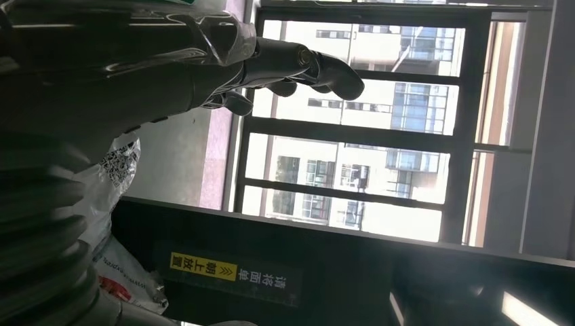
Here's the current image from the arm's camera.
Can you tell how far point 335,305 is from the camera?
~346 millimetres

What distance separates point 209,240 from the camera?
~373 millimetres

What's the distance from my viewpoint to point 164,271?
~380 millimetres

At what distance from the camera does point 200,227 appear?
~377 millimetres

Straight-line distance, point 209,240 to point 164,271?
~74 millimetres

how far away is point 171,244 from the camera in this shot
~381 millimetres

Give me the range from the camera to point 247,226.
~367 millimetres

